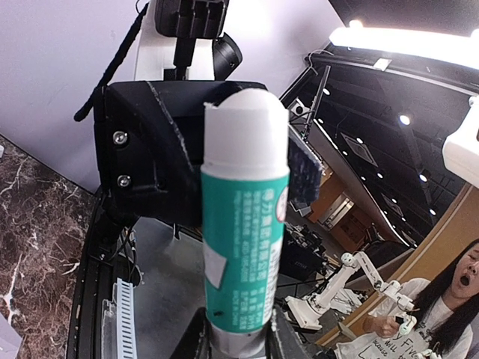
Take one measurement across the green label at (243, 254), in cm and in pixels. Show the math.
Real size ~ 2.1 cm
Opposite edges: (204, 253), (279, 255)
Apparent size = sqrt((279 - 204)**2 + (255 - 253)**2) = 75 px
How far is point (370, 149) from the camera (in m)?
4.714
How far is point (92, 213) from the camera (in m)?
0.599
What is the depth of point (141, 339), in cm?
39.7
